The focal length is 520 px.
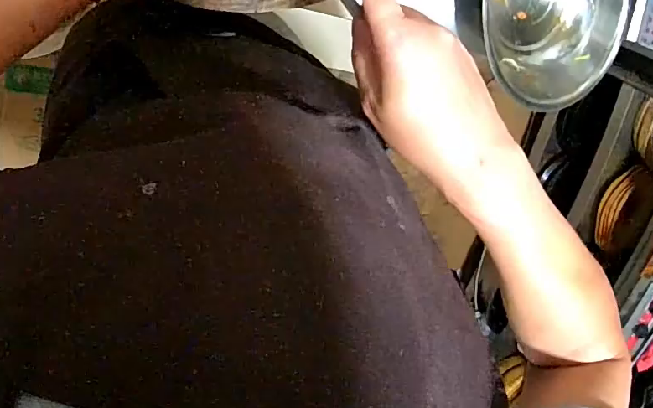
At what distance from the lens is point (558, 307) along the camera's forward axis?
31.2cm

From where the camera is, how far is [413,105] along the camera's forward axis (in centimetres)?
26.8

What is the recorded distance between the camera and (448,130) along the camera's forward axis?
27.0 cm

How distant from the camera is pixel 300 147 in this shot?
25.9 cm

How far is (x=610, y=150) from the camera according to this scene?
1.364m

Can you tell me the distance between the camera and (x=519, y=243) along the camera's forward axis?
0.297 meters
